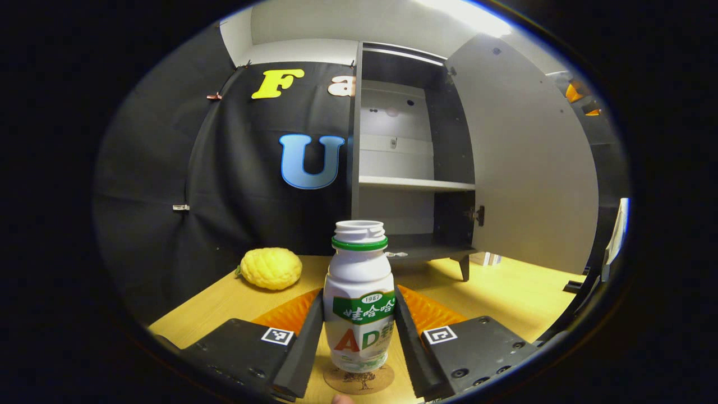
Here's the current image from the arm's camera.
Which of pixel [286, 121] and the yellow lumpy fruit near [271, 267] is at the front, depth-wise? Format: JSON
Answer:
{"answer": "yellow lumpy fruit near [271, 267]"}
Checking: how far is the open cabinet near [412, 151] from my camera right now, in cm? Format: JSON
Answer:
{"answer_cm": 70.0}
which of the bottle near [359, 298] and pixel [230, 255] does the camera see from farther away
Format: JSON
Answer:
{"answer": "pixel [230, 255]"}
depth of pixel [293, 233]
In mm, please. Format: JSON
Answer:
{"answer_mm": 806}
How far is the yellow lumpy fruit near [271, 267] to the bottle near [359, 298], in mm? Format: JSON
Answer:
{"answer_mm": 414}
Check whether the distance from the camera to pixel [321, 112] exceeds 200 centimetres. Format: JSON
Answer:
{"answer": false}
